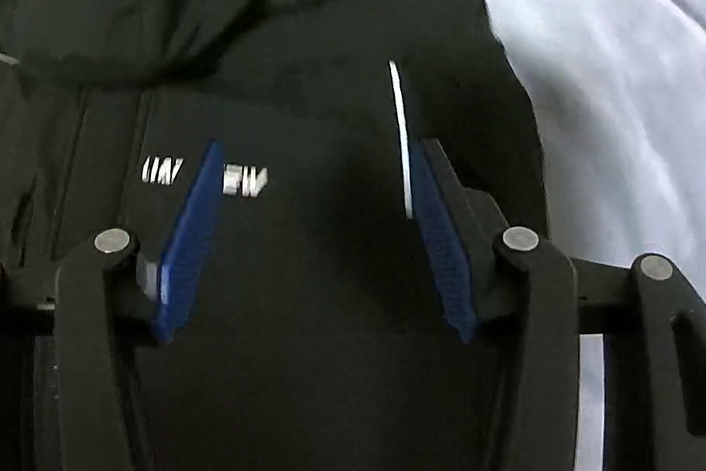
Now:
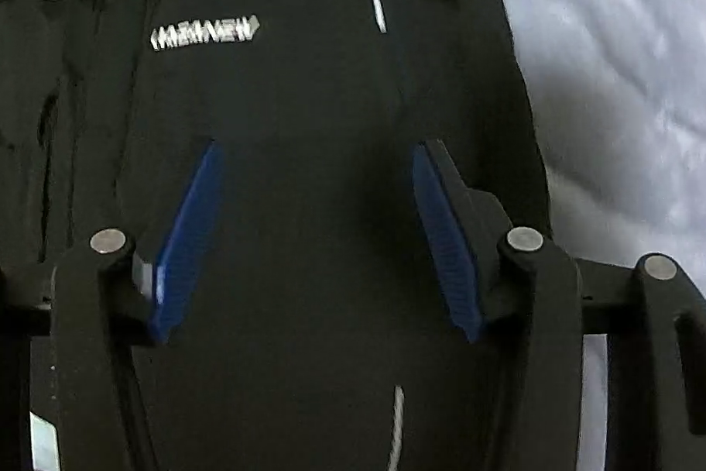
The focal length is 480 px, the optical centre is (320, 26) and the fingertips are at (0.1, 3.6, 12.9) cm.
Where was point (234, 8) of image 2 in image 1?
[242, 154]
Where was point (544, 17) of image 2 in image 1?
[581, 211]
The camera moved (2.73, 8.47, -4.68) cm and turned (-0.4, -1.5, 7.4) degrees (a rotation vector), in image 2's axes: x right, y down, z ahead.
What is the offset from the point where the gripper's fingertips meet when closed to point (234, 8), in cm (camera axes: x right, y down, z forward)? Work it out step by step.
Same point in image 1: (242, 154)
Lens distortion: small
With the camera's turn undone = (242, 154) rotated by (0.4, 1.5, -7.4) degrees = (272, 158)
Shift in y = 158 - 8 = 150 px
Pixels from centre = 158 - 26 = 132 px
Depth = (focal length * move down - pixels from centre * move ahead) / shift = (480 * 8.47 - 132 * (-4.68)) / 150 = (4065.6 - (-617.76)) / 150 = 4683.36 / 150 = 31.2 cm
Right of the camera = (x - centre x) * depth / focal length = (234 - 320) * 31.2 / 480 = -5.6 cm
Down from the camera = (y - centre y) * depth / focal length = (8 - 26) * 31.2 / 480 = -1.2 cm
Offset = (right, down, depth) - fingertips = (-5.6, -1.2, 31.2) - (0.1, 3.6, 12.9) = (-5.7, -4.8, 18.3) cm
Between the fingers? no
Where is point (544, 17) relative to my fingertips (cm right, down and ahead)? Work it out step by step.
Same point in image 1: (581, 211)
Lens distortion: too large to triangulate
Depth ~ 26.2 cm
Right of the camera ~ 13.3 cm
Down from the camera ~ -0.5 cm
Offset = (right, down, depth) - fingertips = (13.3, -0.5, 26.2) - (0.1, 3.6, 12.9) = (13.2, -4.1, 13.3) cm
Between the fingers? no
